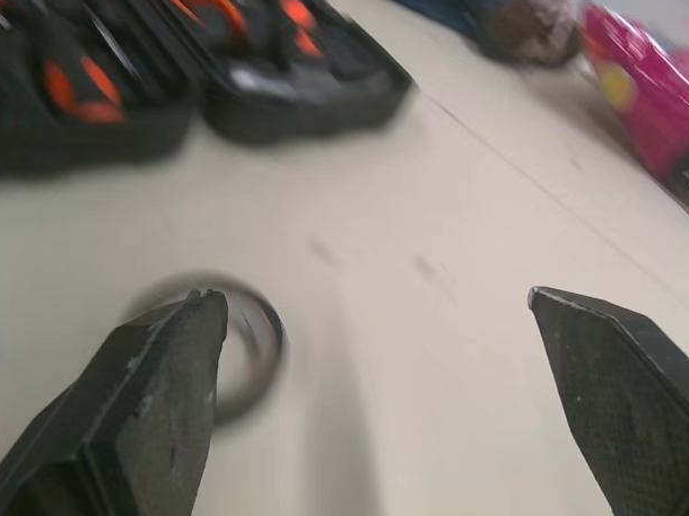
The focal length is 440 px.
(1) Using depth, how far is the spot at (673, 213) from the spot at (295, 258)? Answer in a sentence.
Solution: The spot at (673, 213) and the spot at (295, 258) are 331 mm apart.
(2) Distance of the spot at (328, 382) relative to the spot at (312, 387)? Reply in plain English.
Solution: Straight-line distance, the spot at (312, 387) to the spot at (328, 382): 6 mm.
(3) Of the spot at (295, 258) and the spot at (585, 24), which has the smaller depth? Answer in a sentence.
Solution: In this photo, of the spot at (295, 258) and the spot at (585, 24), the one closer to the camera is the spot at (295, 258).
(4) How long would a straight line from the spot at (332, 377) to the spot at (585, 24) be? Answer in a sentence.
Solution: Taking depth into account, the spot at (332, 377) and the spot at (585, 24) are 409 mm apart.
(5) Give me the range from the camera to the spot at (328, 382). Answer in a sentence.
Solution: From the look of it, the spot at (328, 382) is 150 mm from the camera.
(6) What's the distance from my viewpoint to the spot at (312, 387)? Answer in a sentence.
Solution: The distance between the camera and the spot at (312, 387) comes out to 147 mm.
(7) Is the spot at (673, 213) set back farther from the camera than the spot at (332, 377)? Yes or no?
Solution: Yes.
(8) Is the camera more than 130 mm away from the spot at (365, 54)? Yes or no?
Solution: Yes.
